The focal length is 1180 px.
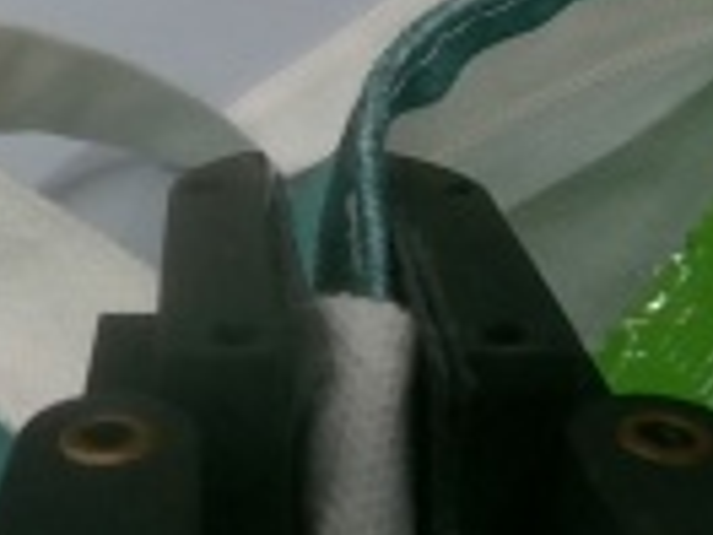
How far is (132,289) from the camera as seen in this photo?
4.93 inches

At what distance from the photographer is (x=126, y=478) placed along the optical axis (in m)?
0.070

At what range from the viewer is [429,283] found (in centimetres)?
9.2

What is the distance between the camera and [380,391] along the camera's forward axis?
90 mm

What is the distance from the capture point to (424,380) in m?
0.089

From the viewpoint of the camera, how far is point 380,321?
0.305ft

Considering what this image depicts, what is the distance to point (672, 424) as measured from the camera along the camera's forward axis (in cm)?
7.8

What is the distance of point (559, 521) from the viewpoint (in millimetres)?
80
